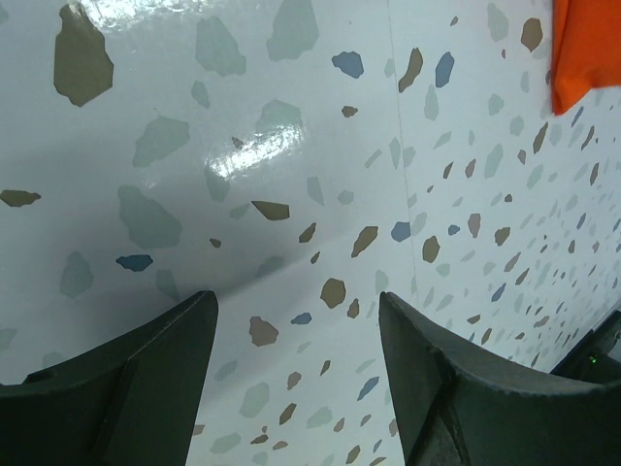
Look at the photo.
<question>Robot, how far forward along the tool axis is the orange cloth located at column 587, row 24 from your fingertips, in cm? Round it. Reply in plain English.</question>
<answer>Depth-wise, along the approach, the orange cloth located at column 587, row 24 lies in front of the fingers by 14 cm.</answer>
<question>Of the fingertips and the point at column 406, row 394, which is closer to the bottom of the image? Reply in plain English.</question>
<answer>The point at column 406, row 394 is closer to the bottom edge than the fingertips.</answer>
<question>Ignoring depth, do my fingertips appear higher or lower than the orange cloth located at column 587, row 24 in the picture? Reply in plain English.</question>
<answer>The fingertips are lower in the picture.</answer>
